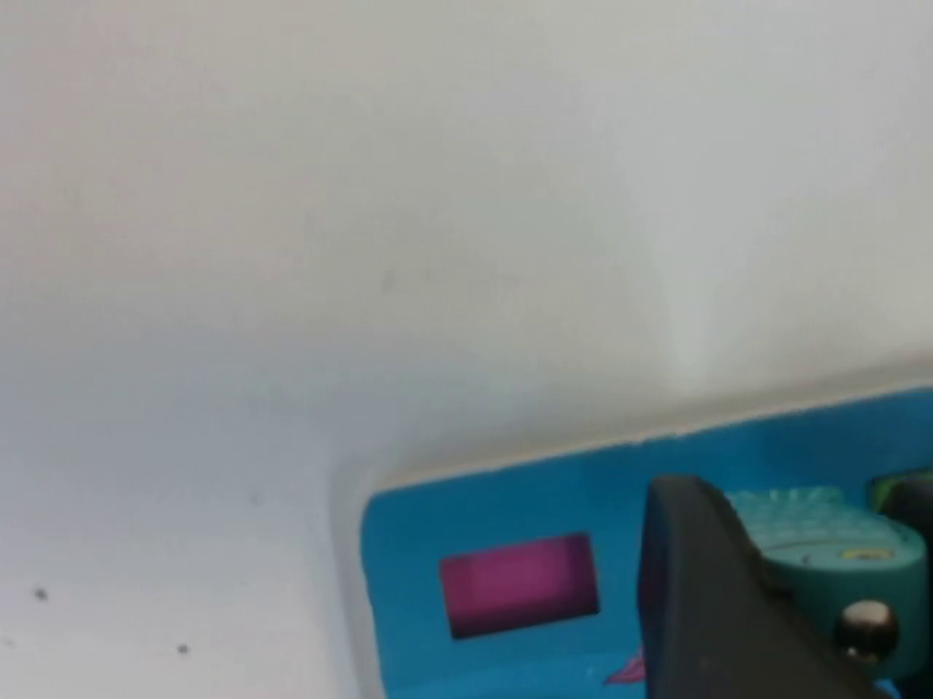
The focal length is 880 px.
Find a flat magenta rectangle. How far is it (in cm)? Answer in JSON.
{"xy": [521, 580], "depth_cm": 13.1}
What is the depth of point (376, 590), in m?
0.132
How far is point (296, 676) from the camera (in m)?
0.157
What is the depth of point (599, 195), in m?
0.146
